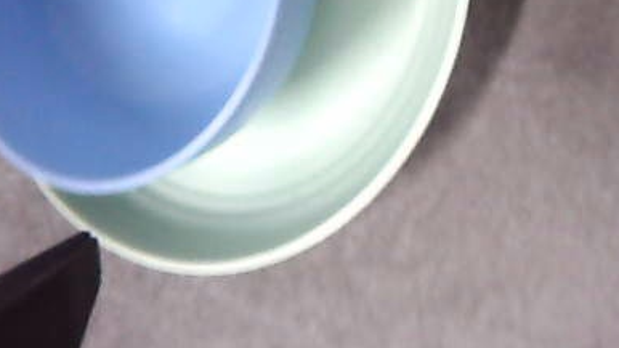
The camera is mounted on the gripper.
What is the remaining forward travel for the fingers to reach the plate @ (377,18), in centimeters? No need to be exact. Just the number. 13
